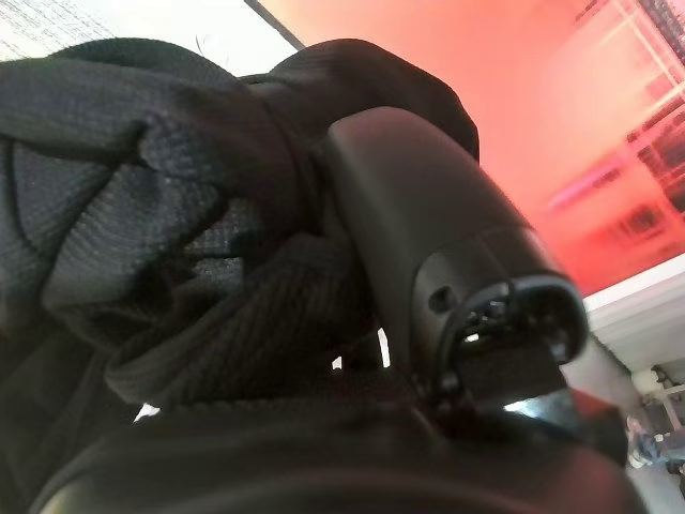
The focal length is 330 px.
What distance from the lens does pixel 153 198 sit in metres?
0.064

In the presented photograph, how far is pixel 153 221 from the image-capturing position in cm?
6.3

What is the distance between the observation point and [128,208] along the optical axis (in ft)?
0.209

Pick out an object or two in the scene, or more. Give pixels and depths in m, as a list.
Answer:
- black garment (162, 205): 0.063 m
